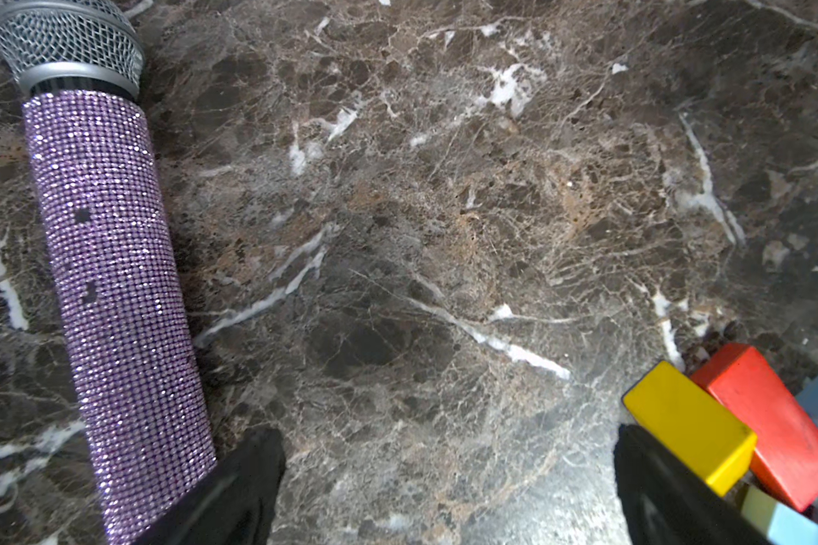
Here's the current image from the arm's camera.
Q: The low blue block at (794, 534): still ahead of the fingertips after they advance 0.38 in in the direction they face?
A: Yes
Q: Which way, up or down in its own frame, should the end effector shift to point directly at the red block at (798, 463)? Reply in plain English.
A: In the gripper's frame, the vertical direction toward the red block at (798, 463) is down.
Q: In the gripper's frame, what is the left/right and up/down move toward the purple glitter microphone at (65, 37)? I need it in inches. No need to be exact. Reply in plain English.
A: Shift it 6 in to the left and 3 in up.
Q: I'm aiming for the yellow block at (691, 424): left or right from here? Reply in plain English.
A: Looks like right.
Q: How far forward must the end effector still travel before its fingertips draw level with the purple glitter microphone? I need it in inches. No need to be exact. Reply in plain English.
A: Around 4 in forward.
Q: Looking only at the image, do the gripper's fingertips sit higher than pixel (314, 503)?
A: Yes.
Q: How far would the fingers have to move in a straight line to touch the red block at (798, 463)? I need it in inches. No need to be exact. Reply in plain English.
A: Distance is 7 in.
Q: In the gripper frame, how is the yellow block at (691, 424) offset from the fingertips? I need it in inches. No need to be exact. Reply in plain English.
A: In the end effector's own frame, reaching the yellow block at (691, 424) takes a move of 4 in to the right, 2 in down and 2 in forward.
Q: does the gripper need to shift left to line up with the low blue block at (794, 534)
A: No
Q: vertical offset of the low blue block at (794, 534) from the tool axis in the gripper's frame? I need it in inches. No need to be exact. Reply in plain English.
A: The up/down offset of the low blue block at (794, 534) from the tool axis, in the end effector's frame, is 3 in down.
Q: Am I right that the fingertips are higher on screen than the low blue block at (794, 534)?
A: Yes.
